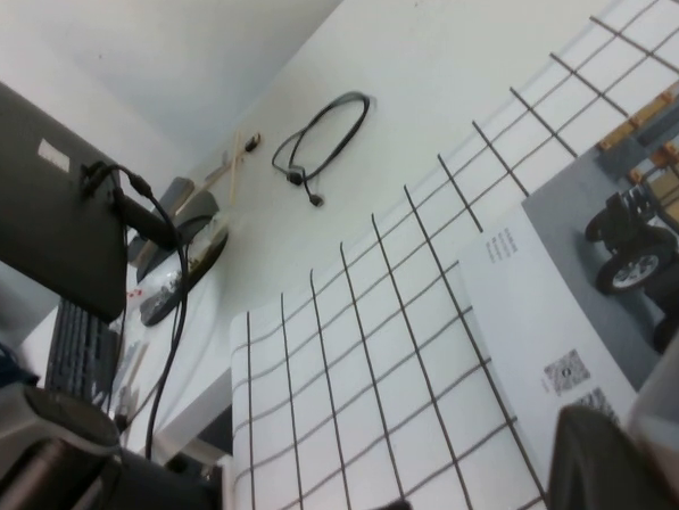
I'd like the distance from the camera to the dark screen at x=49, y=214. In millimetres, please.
approx. 694 millimetres
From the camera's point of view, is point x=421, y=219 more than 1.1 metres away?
no
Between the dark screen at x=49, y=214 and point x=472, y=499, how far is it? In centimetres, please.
approx. 51.4 centimetres
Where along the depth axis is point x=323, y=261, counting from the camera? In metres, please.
approx. 0.635 metres
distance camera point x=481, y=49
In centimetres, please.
approx. 66.3 centimetres
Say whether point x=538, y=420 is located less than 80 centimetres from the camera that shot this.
yes
